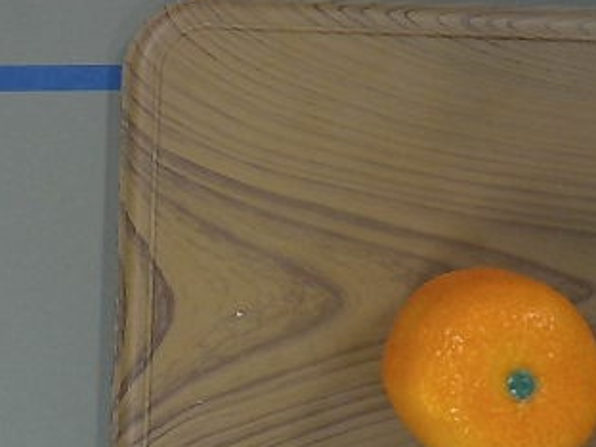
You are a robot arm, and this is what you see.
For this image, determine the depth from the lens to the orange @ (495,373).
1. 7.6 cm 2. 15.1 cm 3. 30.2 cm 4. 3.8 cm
3.
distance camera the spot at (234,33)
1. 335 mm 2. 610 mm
1.
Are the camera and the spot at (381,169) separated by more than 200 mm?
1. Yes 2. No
1.
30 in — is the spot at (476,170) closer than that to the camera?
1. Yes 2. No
1.
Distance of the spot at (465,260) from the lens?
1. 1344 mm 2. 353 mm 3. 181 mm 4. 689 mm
2.
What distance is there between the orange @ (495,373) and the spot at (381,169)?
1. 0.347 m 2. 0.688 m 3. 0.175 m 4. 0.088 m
4.
